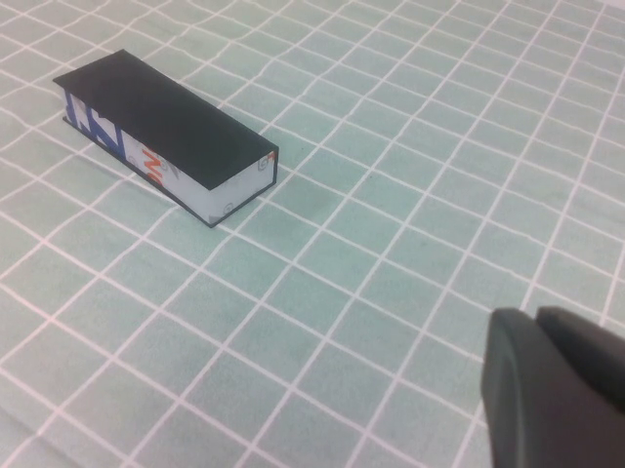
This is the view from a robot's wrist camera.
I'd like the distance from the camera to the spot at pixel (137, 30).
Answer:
Roughly 57.7 centimetres from the viewpoint.
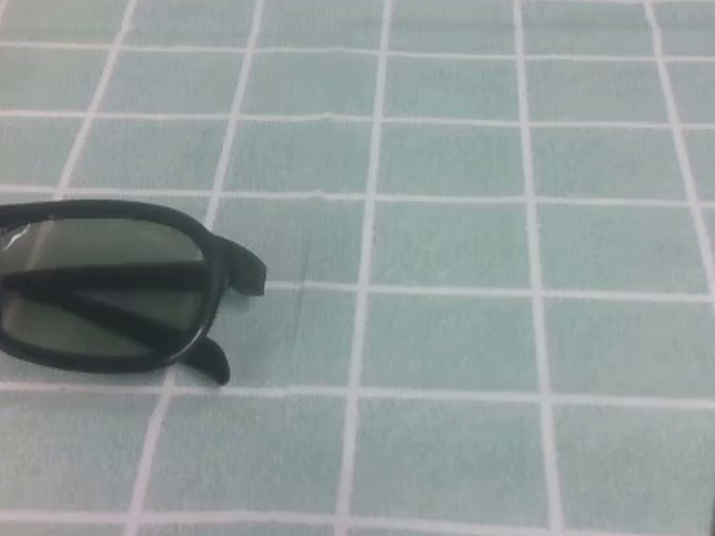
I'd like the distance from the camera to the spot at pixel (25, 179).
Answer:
Roughly 36.8 centimetres from the viewpoint.
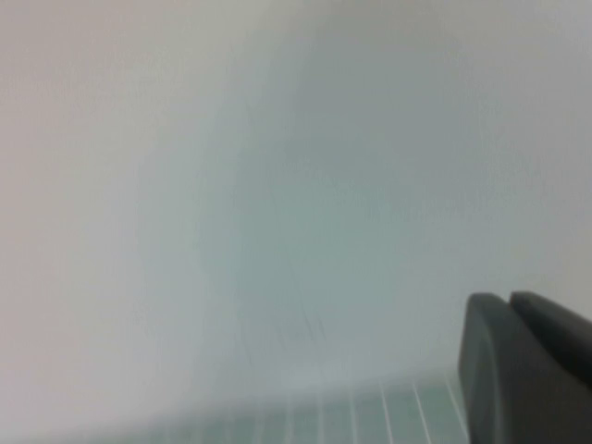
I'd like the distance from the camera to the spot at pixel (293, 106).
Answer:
Roughly 41.8 centimetres from the viewpoint.
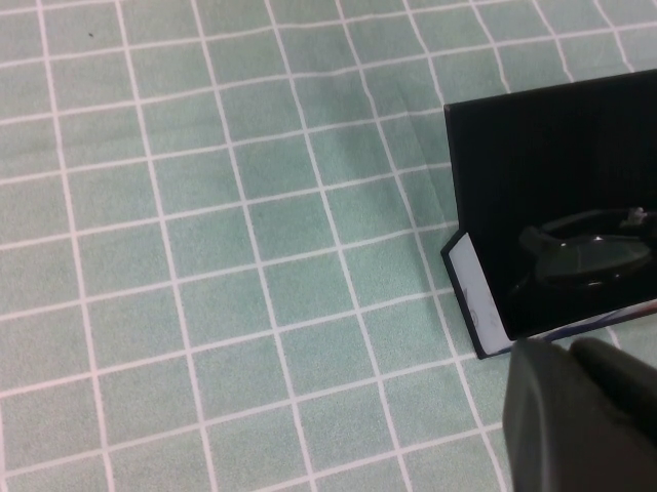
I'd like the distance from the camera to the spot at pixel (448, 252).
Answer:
Roughly 34.6 centimetres from the viewpoint.
